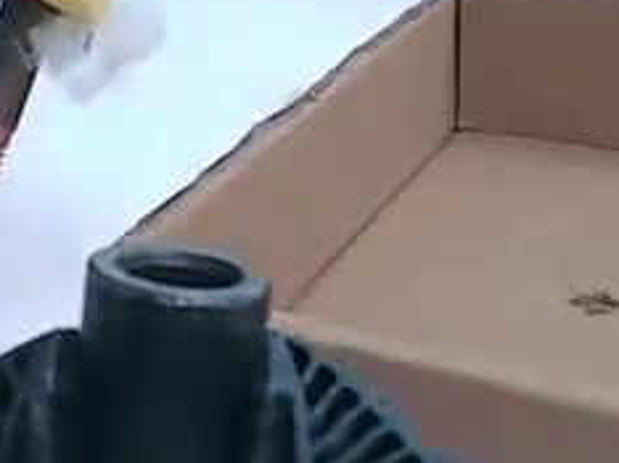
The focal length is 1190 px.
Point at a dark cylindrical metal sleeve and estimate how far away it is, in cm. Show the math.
Location: (152, 437)
Edge pixels: (58, 419), (243, 453)
Apparent span = √((243 − 58)² + (453 − 419)²) = 188 px
Real span ≈ 1.9 cm
Depth = focal length × real span ÷ apparent span = 1190 × 1.9 ÷ 188 = 12.0 cm
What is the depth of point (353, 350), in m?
0.176
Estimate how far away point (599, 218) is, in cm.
28.0
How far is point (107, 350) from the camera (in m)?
0.117
